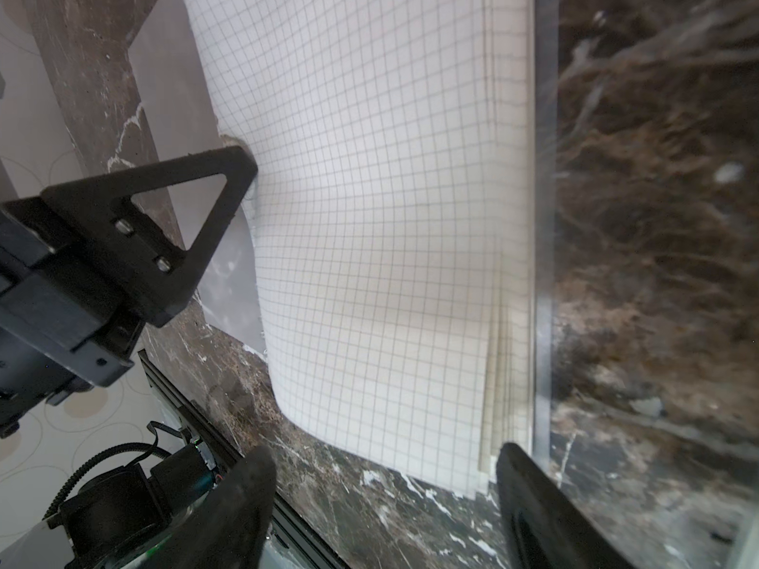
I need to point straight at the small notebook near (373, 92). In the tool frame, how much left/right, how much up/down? 0.005 m to the left, 0.091 m up
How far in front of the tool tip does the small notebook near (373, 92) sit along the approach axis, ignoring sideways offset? 0.066 m
